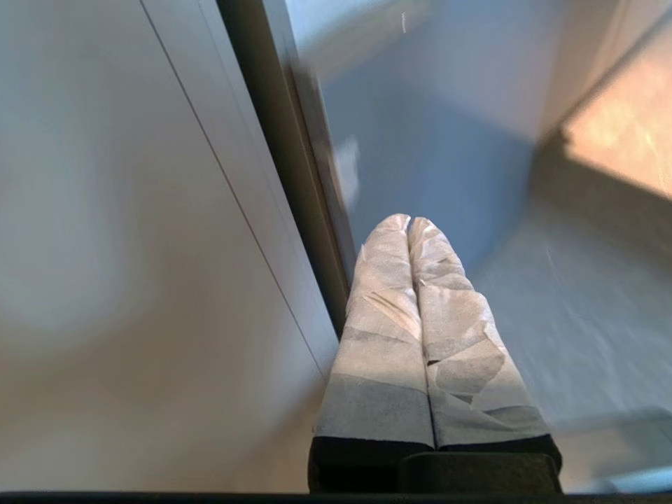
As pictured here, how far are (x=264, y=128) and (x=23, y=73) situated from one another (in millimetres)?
290

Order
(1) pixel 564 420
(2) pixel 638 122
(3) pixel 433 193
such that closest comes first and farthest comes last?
(3) pixel 433 193
(1) pixel 564 420
(2) pixel 638 122

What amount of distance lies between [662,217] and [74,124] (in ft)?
4.475

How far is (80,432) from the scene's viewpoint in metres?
0.609

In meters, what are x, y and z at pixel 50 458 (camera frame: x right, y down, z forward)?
(-0.351, 0.254, 0.594)

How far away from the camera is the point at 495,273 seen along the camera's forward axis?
1.185m

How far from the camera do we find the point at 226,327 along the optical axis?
71.4 cm

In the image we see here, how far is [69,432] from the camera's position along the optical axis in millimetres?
596

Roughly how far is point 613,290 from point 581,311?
4.21 inches

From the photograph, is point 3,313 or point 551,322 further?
point 551,322

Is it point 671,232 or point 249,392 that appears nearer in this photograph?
point 249,392

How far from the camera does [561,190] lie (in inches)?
51.58

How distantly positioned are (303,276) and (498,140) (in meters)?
0.459

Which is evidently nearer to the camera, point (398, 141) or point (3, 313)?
point (3, 313)

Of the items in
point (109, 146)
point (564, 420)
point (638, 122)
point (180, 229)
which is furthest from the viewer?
point (638, 122)

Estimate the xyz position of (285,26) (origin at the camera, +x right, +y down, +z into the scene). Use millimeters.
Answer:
(-53, -233, 487)

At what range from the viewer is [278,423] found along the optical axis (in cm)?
102.8

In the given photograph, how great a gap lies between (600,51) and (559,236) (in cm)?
57.8

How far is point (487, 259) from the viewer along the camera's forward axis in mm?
1213

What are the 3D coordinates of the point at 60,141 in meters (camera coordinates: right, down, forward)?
(-0.231, -0.093, 0.407)

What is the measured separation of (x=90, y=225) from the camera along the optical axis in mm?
468

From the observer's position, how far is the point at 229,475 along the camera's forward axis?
0.988 metres

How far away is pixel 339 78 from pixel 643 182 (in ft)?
3.891
